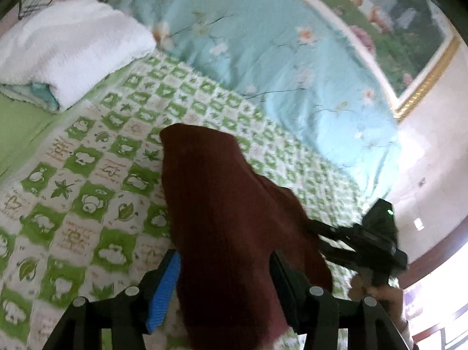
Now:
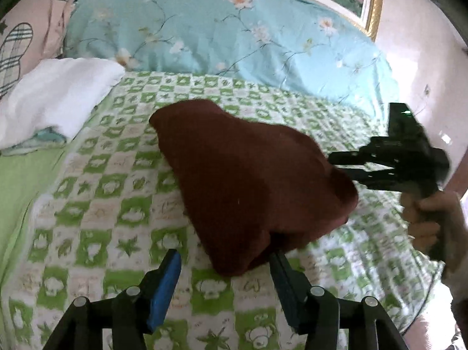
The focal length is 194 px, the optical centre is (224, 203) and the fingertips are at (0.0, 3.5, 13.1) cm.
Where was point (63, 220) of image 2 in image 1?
[30, 231]
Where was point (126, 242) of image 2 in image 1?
[101, 289]
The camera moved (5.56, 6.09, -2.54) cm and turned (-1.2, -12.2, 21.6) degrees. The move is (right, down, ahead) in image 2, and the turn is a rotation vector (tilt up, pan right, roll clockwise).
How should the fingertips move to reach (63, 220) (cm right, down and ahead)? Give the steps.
Same point in image 1: (30, 231)
Lens distortion: too large to triangulate
Depth by eye ≈ 16.7 cm
Right of the camera ≈ -18.7 cm
Down from the camera ≈ 2.0 cm
From the fingertips = (right, down, depth) - fingertips = (-18.7, 2.0, 16.7) - (0.0, 3.5, 13.1) = (-18.7, -1.5, 3.6) cm
Would the fingertips close on that exact spot? no
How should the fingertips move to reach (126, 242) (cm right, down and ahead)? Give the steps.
Same point in image 1: (101, 289)
Lens distortion: too large to triangulate
Depth by eye ≈ 17.4 cm
Right of the camera ≈ -9.8 cm
Down from the camera ≈ 3.9 cm
From the fingertips = (right, down, depth) - fingertips = (-9.8, 3.9, 17.4) - (0.0, 3.5, 13.1) = (-9.8, 0.4, 4.3) cm
Would the fingertips close on that exact spot? no
